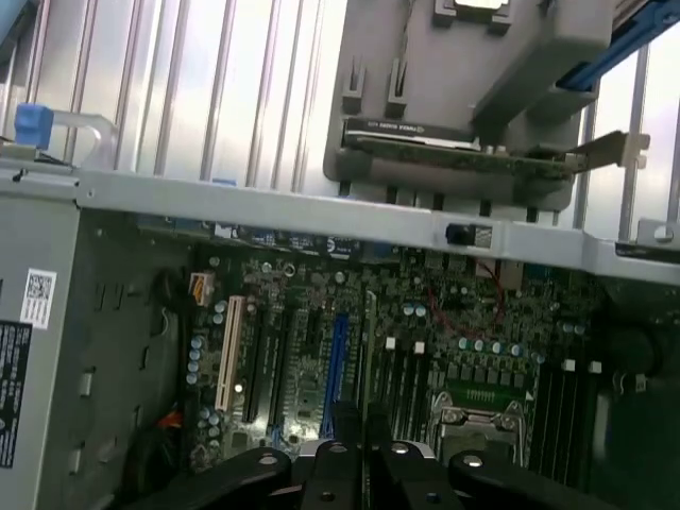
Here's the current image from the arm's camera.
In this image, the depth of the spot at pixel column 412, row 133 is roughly 0.273m.
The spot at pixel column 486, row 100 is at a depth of 0.315m.
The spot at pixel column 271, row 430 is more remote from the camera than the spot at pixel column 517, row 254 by 0.145m.
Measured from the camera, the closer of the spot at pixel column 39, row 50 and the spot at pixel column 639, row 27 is the spot at pixel column 639, row 27.
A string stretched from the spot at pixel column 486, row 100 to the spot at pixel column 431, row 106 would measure 0.047m.
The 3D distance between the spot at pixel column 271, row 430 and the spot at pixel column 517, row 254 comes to 0.237m.
